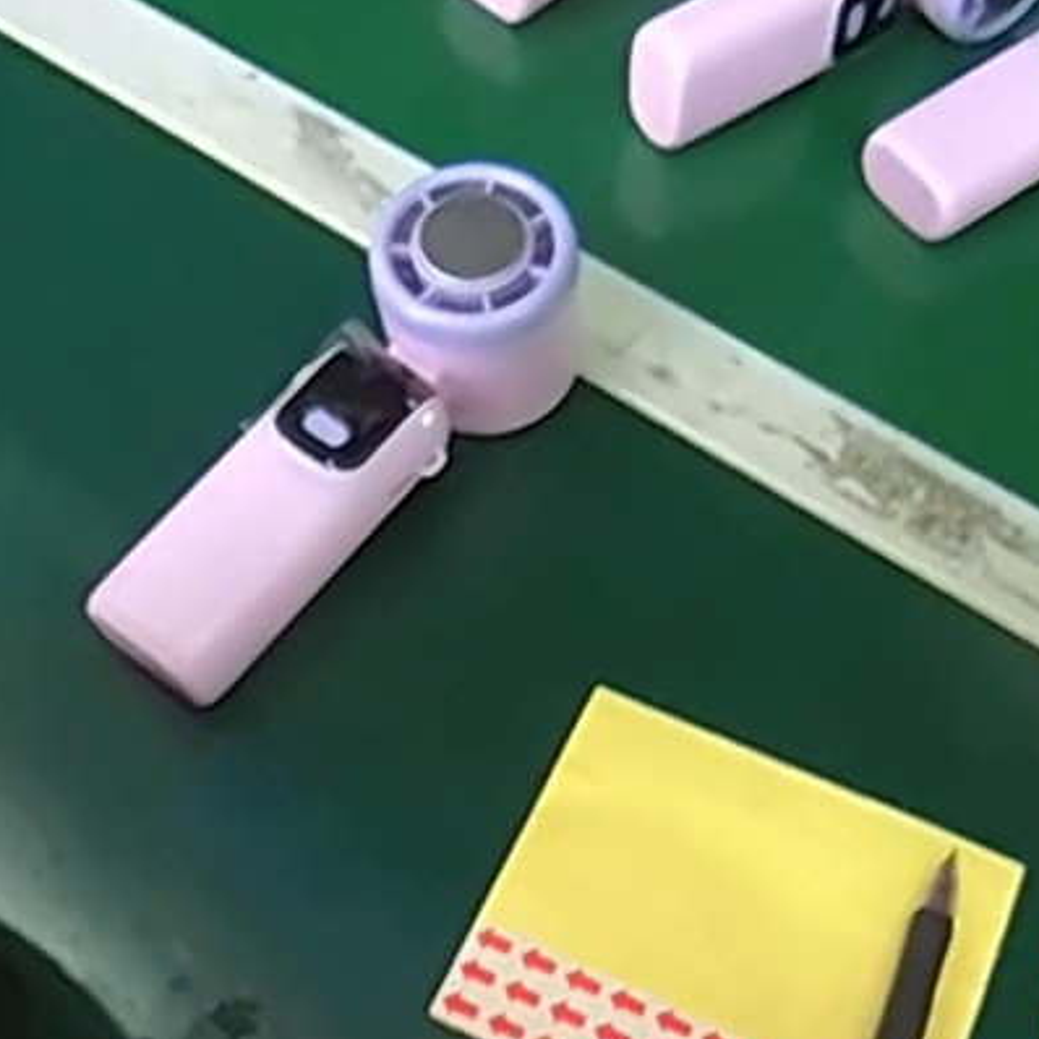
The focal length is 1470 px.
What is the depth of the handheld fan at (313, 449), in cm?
40.9
